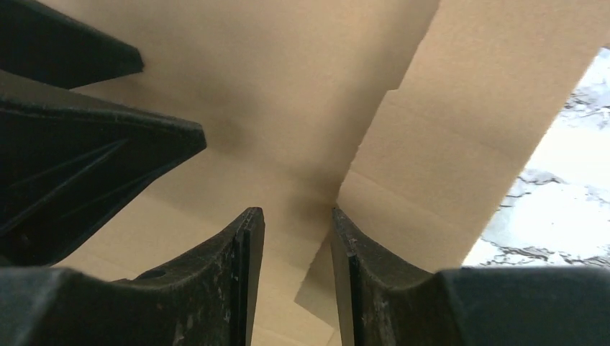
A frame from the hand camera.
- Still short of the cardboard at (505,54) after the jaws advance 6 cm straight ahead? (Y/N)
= N
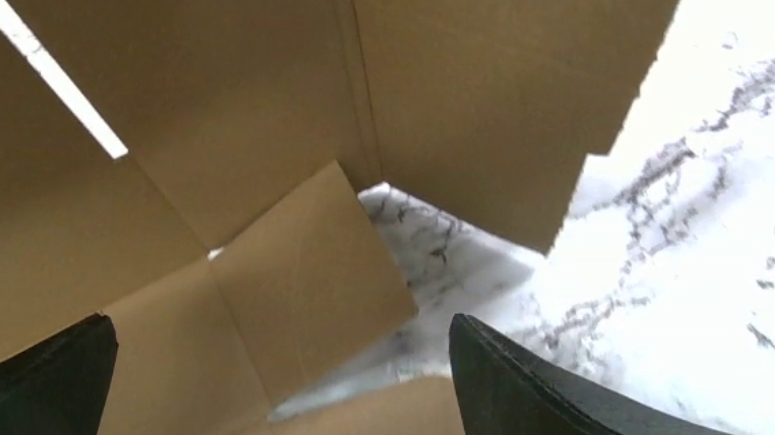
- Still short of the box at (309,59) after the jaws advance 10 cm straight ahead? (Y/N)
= N
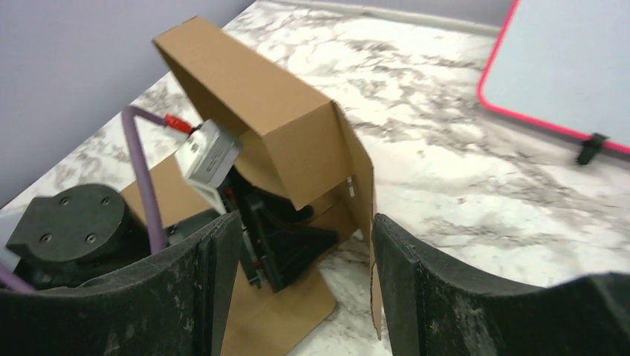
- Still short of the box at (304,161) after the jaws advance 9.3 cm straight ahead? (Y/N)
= N
